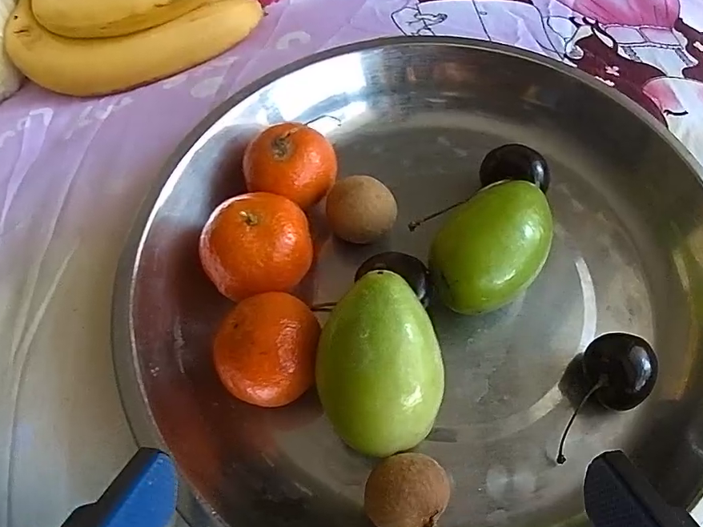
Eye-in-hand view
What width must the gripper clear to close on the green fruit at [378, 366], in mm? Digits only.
36
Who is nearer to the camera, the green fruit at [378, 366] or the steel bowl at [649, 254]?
green fruit
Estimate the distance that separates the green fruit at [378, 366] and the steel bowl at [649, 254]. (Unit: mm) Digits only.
132
